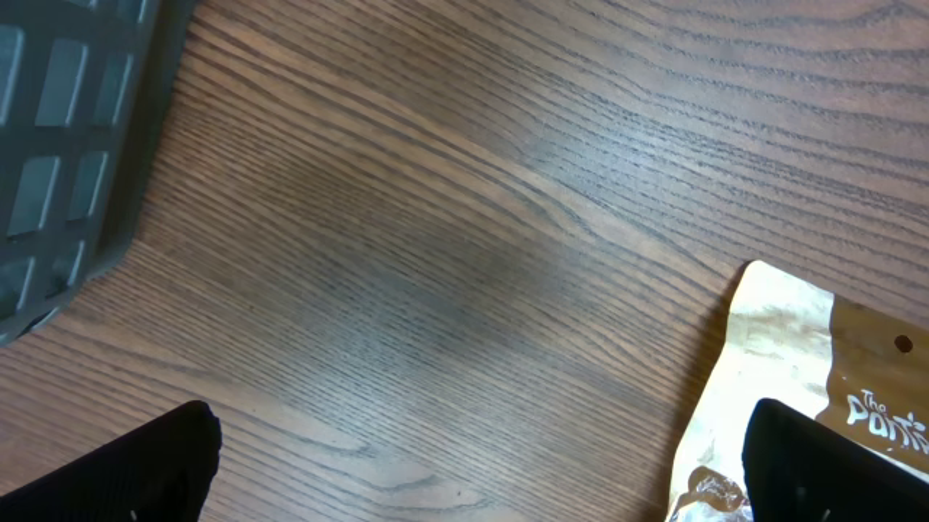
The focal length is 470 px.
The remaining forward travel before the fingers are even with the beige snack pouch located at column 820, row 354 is 110 mm.
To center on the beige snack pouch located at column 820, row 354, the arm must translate right.
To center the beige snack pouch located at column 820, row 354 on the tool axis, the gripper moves 169 mm to the right and 65 mm down.
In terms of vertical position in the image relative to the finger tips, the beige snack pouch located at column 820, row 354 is further up.
